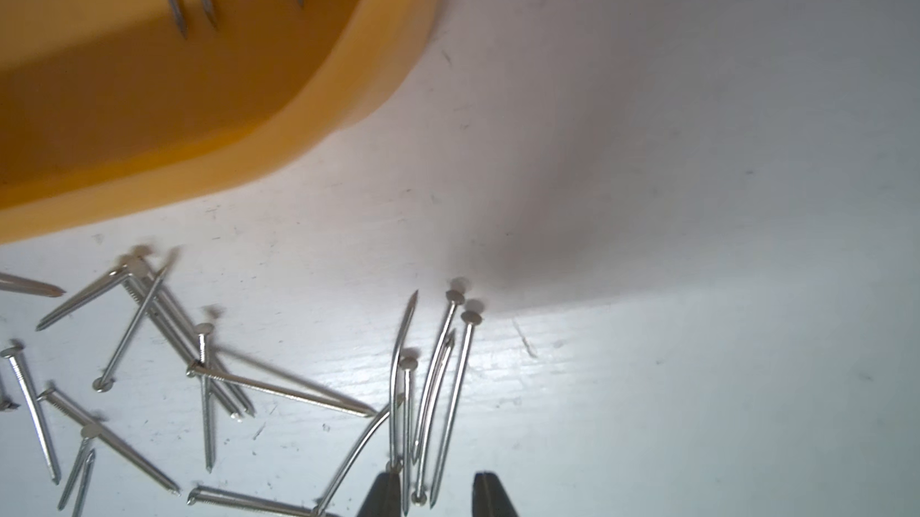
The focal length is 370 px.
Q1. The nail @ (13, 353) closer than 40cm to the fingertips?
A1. yes

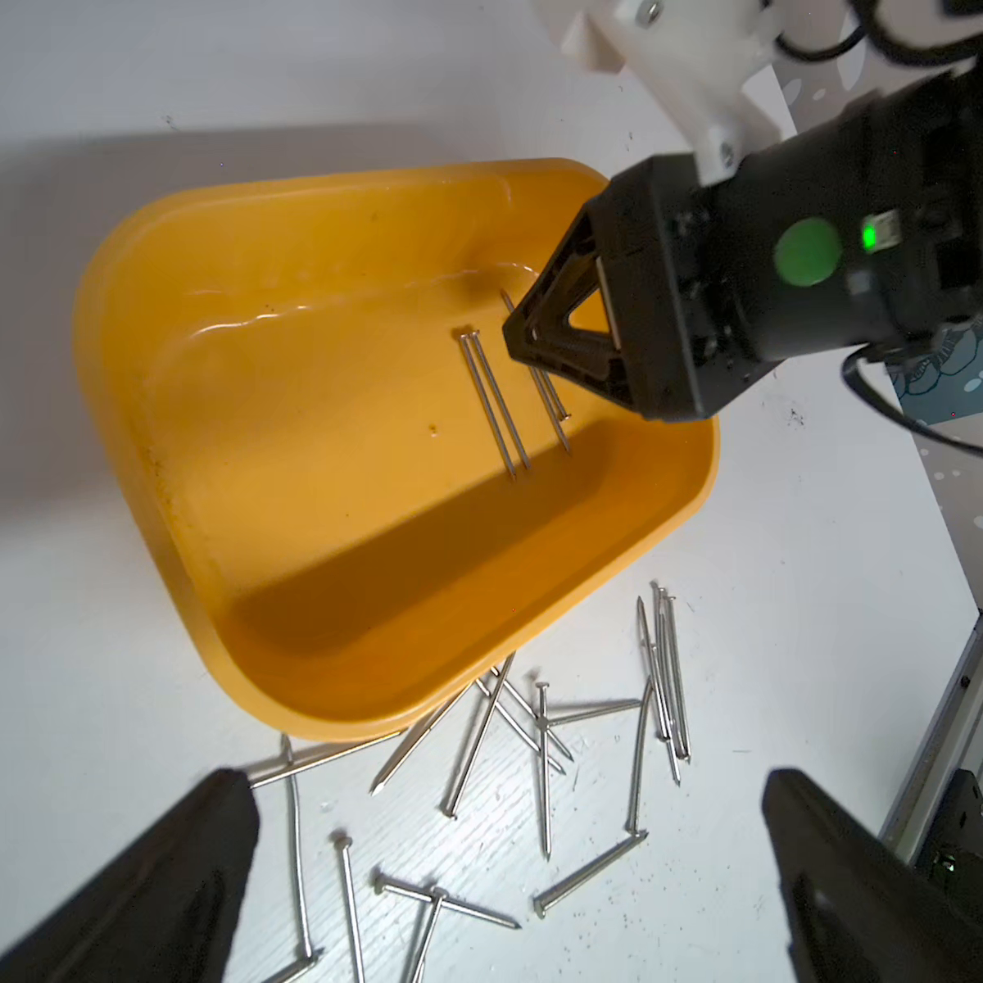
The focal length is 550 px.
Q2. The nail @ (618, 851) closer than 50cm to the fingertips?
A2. yes

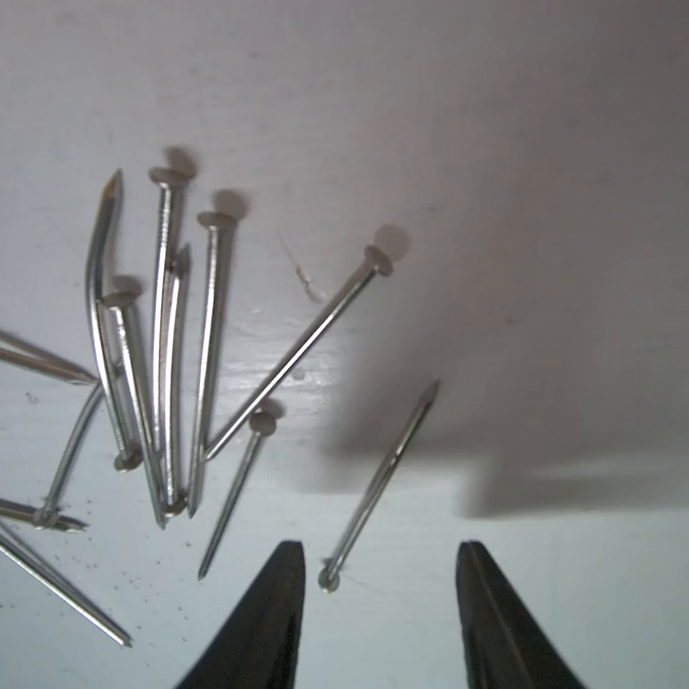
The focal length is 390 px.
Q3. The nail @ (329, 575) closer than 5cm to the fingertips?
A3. yes

